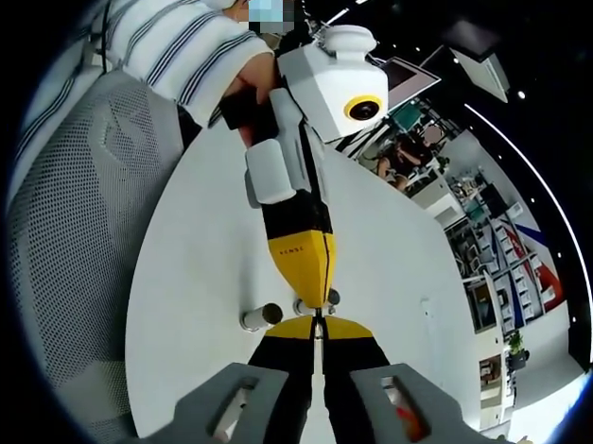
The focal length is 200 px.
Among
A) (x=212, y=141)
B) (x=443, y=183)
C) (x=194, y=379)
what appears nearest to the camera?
(x=194, y=379)

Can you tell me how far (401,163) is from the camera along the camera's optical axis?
6.381 feet

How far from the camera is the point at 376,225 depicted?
0.466m

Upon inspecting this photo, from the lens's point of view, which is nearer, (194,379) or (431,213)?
(194,379)

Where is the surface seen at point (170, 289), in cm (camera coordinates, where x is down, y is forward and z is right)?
(6.9, 17.2, -13.4)

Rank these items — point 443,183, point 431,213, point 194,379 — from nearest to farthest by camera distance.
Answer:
point 194,379 < point 443,183 < point 431,213

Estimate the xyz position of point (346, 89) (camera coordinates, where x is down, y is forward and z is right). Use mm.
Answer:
(-82, 101, 29)

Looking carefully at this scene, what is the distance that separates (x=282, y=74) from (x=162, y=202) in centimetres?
20.9

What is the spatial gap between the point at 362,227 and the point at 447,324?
451 millimetres

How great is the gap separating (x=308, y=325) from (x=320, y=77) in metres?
0.135

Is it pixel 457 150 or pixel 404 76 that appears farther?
pixel 457 150

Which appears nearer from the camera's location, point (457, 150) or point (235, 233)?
point (235, 233)

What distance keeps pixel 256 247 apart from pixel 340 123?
0.186 m

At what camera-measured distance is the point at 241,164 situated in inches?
12.89

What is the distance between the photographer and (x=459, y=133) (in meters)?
3.960

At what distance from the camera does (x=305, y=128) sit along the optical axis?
0.454ft

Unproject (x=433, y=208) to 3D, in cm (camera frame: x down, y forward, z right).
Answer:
(-25.9, 289.4, 236.8)

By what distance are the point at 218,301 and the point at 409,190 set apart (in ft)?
12.647

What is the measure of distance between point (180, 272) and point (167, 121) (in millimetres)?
209

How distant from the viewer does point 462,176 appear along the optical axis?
3.802m

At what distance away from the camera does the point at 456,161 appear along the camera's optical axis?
13.150 ft

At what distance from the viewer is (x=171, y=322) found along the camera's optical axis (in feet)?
0.506

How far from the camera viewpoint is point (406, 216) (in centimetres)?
62.1
